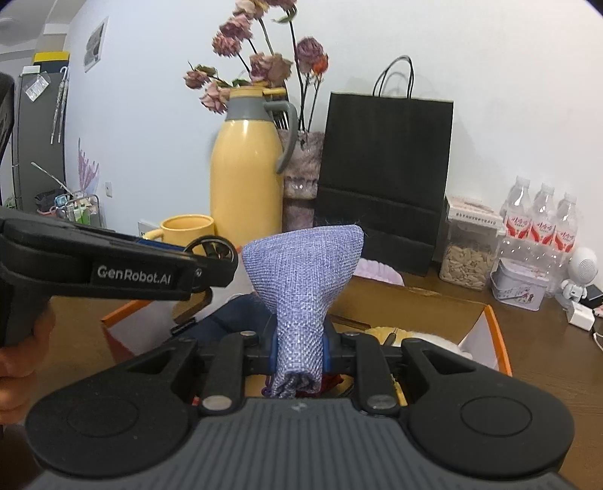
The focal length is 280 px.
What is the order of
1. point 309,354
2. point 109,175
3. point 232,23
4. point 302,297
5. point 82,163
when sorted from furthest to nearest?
point 82,163 → point 109,175 → point 232,23 → point 302,297 → point 309,354

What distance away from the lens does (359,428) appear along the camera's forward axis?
0.05m

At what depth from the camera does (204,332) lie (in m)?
0.25

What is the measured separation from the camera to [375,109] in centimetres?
46.9

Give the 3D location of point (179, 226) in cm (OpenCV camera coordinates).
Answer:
(-22.4, -4.7, 48.5)

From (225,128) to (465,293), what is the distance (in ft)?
1.71

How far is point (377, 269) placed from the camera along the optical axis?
0.37m

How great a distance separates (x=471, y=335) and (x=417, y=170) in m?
0.30

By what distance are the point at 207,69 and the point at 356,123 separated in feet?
1.29

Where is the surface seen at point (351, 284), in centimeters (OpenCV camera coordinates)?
(6.1, 3.8, 33.2)

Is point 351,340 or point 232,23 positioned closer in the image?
point 351,340

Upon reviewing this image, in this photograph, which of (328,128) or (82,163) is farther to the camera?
(82,163)

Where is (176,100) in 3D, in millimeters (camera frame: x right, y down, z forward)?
(-462, -564, 861)

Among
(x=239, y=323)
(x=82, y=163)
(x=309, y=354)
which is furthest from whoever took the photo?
(x=82, y=163)

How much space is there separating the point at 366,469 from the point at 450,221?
46.3cm

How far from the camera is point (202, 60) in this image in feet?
2.48

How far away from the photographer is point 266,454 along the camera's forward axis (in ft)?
0.13

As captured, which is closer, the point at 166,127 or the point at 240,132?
the point at 240,132

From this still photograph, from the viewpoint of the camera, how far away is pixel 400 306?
1.026ft

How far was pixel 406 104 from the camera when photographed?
434 mm

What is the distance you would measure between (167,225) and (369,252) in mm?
387

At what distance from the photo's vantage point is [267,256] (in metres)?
0.15

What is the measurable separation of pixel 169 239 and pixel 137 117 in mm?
983
